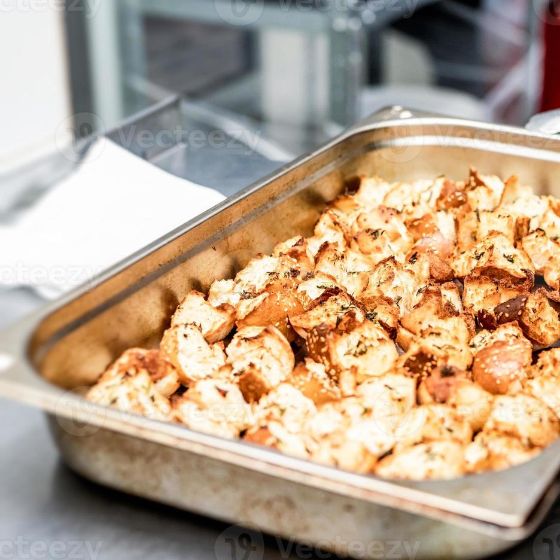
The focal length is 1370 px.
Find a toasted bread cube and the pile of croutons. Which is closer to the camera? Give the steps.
Toasted bread cube: at (424, 462), depth ≈ 72.4 cm
Pile of croutons: at (414, 330), depth ≈ 86.9 cm
Depths: 72.4 < 86.9
Answer: toasted bread cube
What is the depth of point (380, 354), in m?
0.82
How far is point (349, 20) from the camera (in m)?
1.53
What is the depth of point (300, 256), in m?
0.95
